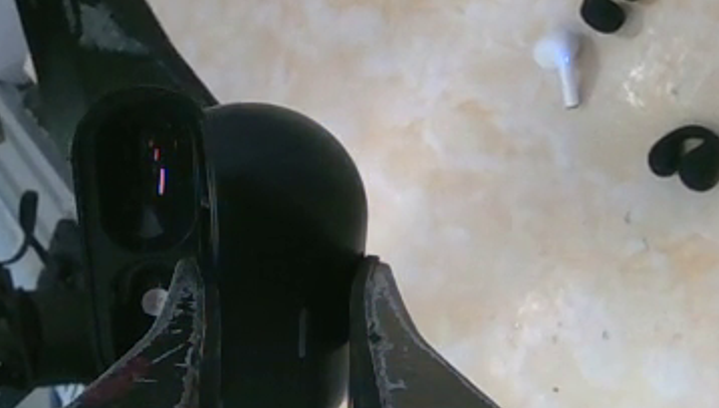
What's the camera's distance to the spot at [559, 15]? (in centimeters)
36.1 centimeters
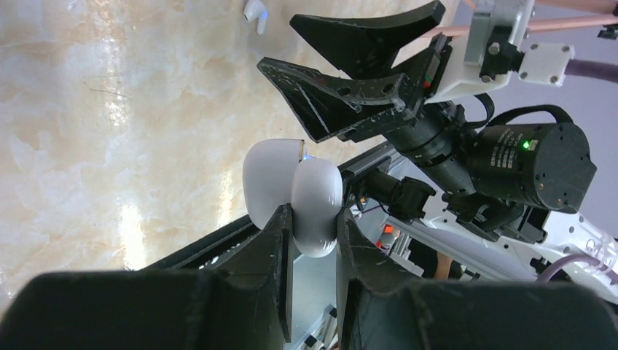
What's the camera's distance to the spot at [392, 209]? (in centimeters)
63.7 centimeters
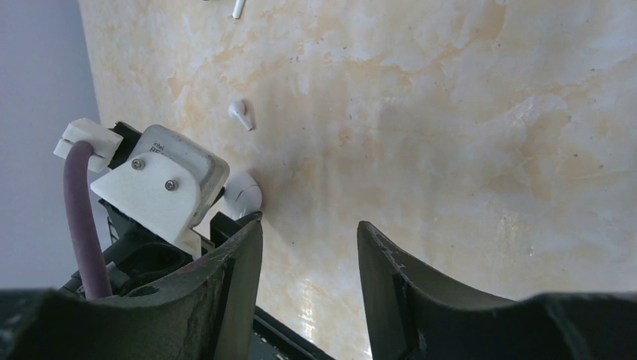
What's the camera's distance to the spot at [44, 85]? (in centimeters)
59.6 centimeters
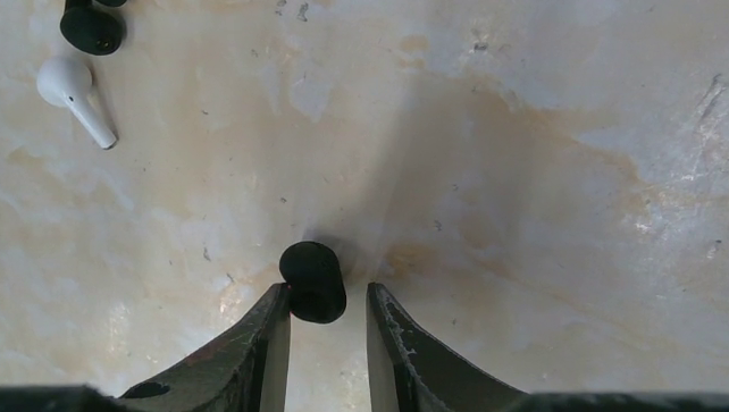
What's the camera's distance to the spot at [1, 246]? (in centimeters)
21.3 centimeters
